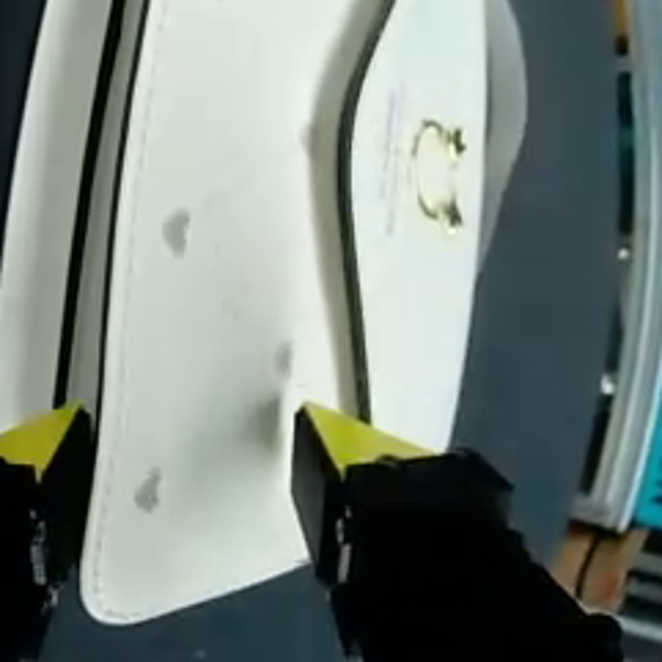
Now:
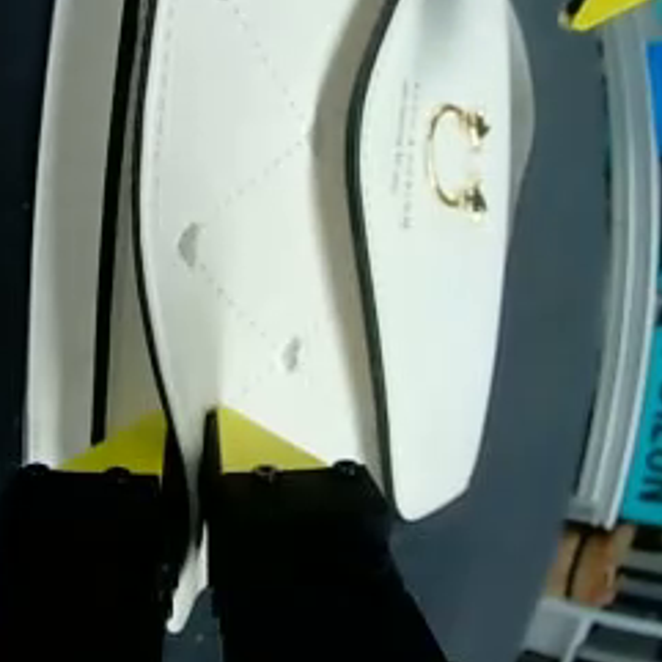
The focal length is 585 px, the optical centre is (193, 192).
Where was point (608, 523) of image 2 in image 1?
[621, 526]
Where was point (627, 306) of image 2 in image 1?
[647, 306]
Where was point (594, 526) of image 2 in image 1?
[607, 528]
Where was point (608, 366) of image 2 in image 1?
[626, 367]
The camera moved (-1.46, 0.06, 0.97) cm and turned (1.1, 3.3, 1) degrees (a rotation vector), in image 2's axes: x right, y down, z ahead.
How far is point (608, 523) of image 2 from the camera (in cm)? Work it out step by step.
In image 1: (621, 526)
Lens distortion: too large to triangulate
Depth by eye ≈ 67.1 cm
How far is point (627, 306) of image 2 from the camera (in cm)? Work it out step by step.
In image 1: (647, 306)
Lens distortion: too large to triangulate
Depth by eye ≈ 72.3 cm
